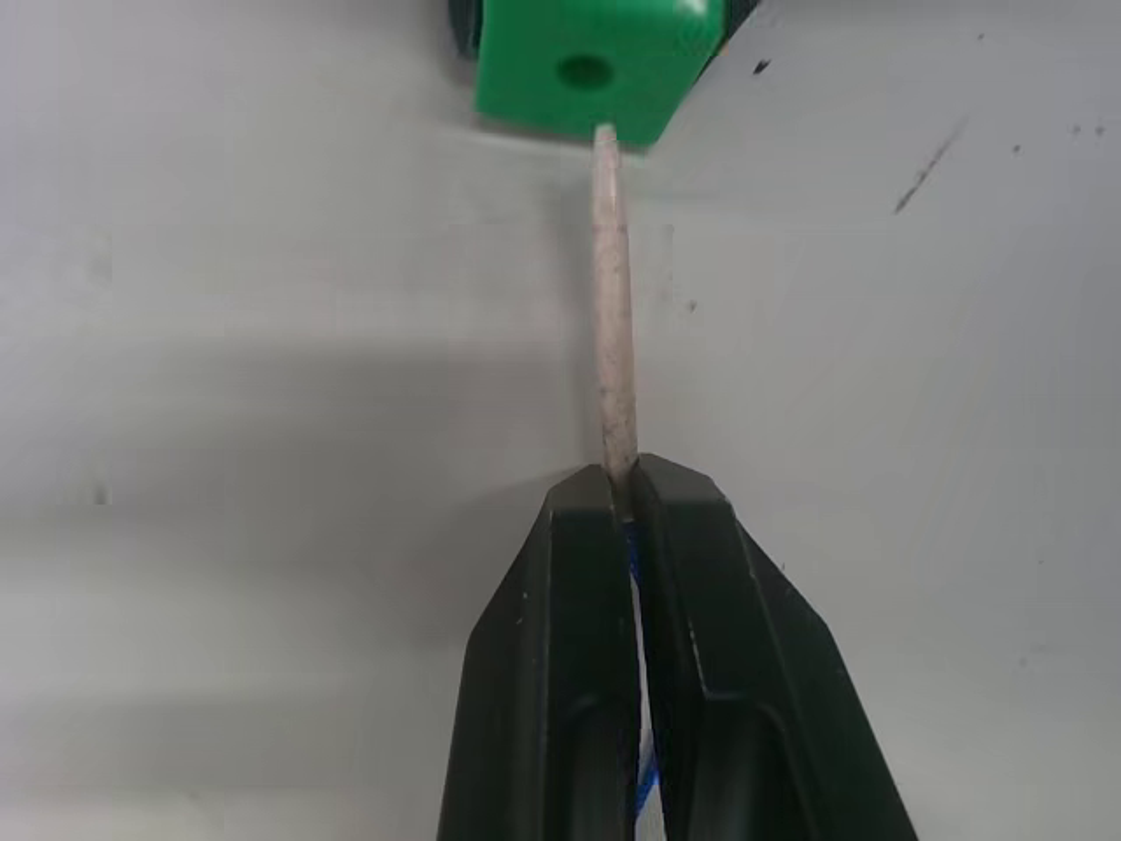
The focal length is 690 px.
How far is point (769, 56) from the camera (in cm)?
11.1
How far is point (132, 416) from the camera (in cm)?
9.7
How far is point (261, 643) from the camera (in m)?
0.096
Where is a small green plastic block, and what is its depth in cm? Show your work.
Location: (566, 65)
Edges: (479, 73), (697, 73)
Span in pixels = 697 - 479 = 218 px
True span ≈ 2.8 cm
Distance = focal length × true span / span in pixels = 690 × 2.8 / 218 = 8.9 cm
